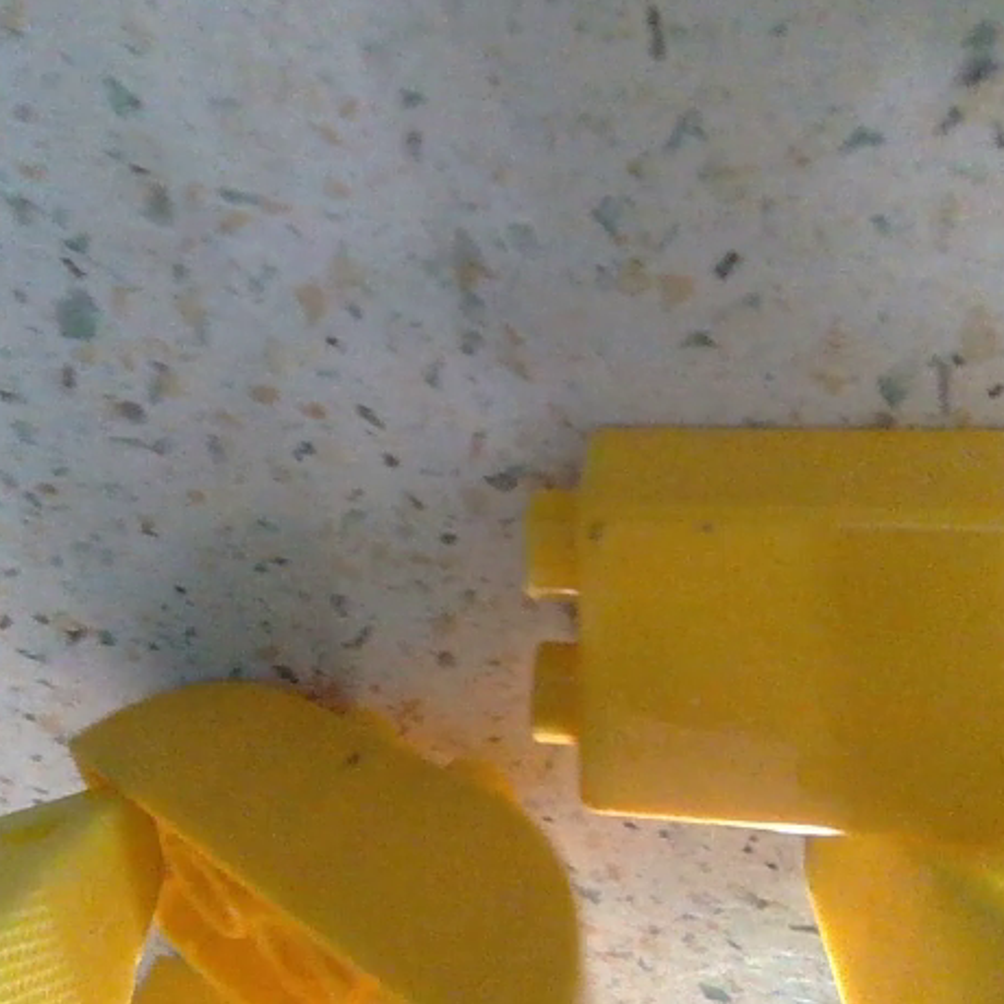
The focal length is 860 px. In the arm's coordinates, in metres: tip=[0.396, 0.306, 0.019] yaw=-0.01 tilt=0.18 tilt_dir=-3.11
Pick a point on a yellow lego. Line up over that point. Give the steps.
Yellow lego: at (854, 631)
Spot straight below the gripper: (489, 791)
Error right in the picture ≈ 0.030 m
Error up in the picture ≈ 0.034 m
Picture right, in the arm's axes = (cos(yaw), sin(yaw)) = (cos(-0.01), sin(-0.01)) = (1.000, -0.010)
Picture up, in the arm's axes = (-sin(yaw), cos(yaw)) = (0.010, 1.000)
Move = error right × picture right + error up × picture up = 0.030 × (1.000, -0.010) + 0.034 × (0.010, 1.000) = (0.030, 0.034) m
Target = tip + move = (0.396, 0.306) + (0.030, 0.034) = (0.426, 0.340) m
Distance to move = √(0.030² + 0.034²) = 0.045 m
Lined up already (within 0.02 m)? 0.045 ≥ 0.02, so no
